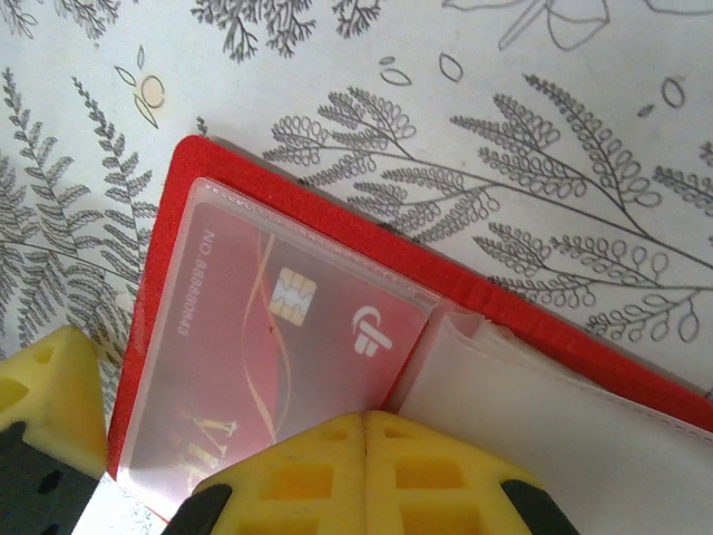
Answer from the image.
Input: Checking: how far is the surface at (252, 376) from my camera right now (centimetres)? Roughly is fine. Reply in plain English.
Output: The surface at (252, 376) sits 10 centimetres from the camera.
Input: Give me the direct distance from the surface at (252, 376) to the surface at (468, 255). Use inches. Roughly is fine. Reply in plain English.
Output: The surface at (468, 255) lies at a distance from the surface at (252, 376) of about 2 inches.
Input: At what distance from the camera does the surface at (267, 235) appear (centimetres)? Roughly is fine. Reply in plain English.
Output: The z-distance from the camera to the surface at (267, 235) is 9 centimetres.
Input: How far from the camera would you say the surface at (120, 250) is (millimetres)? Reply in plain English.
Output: Looking through the camera, the surface at (120, 250) is about 120 millimetres away.
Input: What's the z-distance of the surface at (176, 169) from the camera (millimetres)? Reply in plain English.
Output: Along the camera's viewing axis, the surface at (176, 169) is 102 millimetres out.
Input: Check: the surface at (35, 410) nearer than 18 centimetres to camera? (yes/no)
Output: yes
